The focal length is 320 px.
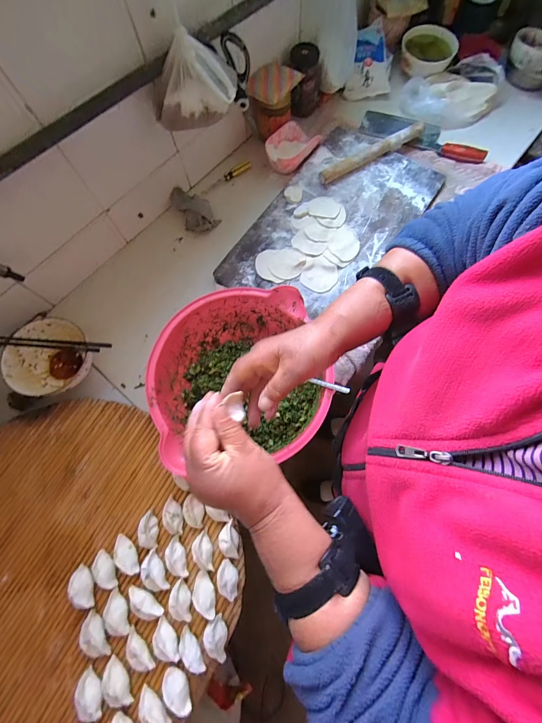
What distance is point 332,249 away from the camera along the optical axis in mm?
642

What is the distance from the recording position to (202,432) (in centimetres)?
29.8

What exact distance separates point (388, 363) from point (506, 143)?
0.847 meters

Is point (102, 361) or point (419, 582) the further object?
point (102, 361)

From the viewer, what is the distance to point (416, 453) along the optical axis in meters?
0.245

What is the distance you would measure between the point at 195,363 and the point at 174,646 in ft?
1.366

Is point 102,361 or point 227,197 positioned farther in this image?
point 227,197

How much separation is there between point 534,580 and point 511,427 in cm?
8.6

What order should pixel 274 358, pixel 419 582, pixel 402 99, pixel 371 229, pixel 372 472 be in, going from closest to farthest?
pixel 419 582 < pixel 372 472 < pixel 274 358 < pixel 371 229 < pixel 402 99

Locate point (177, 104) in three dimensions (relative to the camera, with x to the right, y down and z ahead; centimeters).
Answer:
(-14.6, -40.4, 49.5)

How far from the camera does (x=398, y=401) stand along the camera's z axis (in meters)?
0.269

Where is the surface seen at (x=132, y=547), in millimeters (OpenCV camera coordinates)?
(-209, 281, 490)

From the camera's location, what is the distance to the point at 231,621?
1.541ft

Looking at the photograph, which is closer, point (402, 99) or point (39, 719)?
point (39, 719)

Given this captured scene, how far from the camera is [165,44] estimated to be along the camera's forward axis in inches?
18.61

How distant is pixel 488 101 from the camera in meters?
0.803

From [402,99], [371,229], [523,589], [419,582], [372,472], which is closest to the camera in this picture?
[523,589]

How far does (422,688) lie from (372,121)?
1050 mm

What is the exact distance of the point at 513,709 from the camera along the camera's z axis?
15.7 cm

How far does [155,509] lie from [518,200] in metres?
0.601

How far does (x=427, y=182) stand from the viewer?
71.1 centimetres

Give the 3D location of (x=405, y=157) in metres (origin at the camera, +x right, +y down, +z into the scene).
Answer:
(0.322, -0.489, 0.740)

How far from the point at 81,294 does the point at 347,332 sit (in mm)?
589
